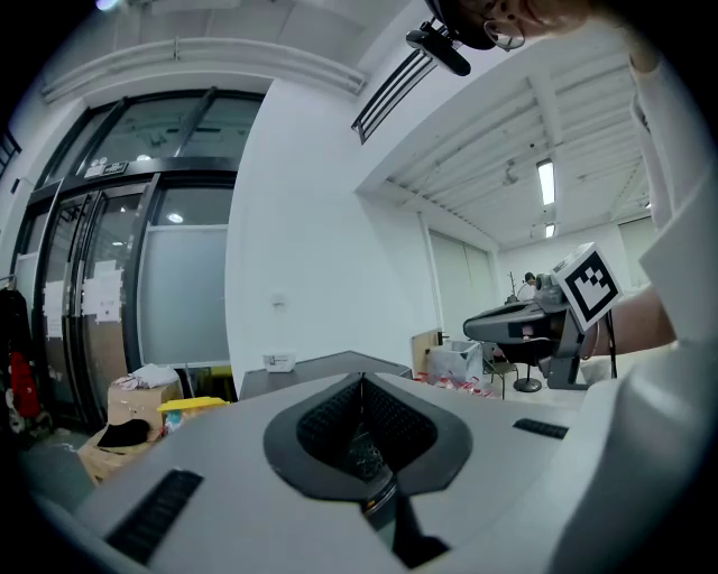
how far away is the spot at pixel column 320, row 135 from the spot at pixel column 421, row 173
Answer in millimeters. 1350mm
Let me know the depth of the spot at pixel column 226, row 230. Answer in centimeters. 133.6cm
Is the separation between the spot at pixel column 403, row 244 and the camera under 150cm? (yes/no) No
